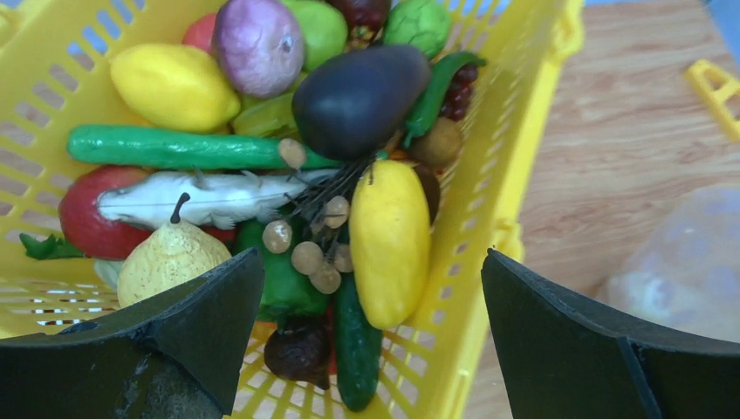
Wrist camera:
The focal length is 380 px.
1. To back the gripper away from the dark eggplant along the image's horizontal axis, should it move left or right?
Right.
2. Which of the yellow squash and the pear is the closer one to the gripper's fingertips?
The yellow squash.
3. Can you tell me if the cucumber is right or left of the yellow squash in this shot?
Left.
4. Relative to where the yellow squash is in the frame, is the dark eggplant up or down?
Up.
